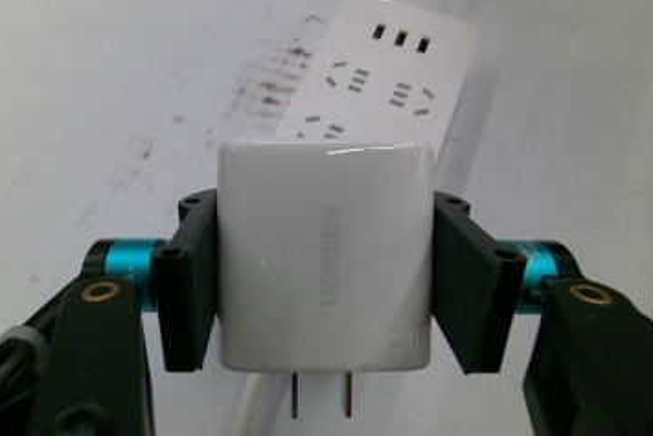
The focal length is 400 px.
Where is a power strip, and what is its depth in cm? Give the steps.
Pixel: (379, 89)
Edge pixels: (312, 62), (453, 106)
Size in pixels = sqrt((453 - 312)**2 + (106 - 62)**2) = 148 px
Actual size ~ 8.4 cm
Depth = focal length * actual size / size in pixels = 400 * 8.4 / 148 = 22.7 cm
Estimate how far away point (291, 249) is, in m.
0.09
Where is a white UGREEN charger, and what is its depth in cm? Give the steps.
Pixel: (324, 201)
Edge pixels: (325, 142), (325, 370)
Size in pixels = 370 - 142 = 228 px
Actual size ~ 5.1 cm
Depth = focal length * actual size / size in pixels = 400 * 5.1 / 228 = 8.9 cm
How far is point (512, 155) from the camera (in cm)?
24.2
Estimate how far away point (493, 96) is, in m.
0.26
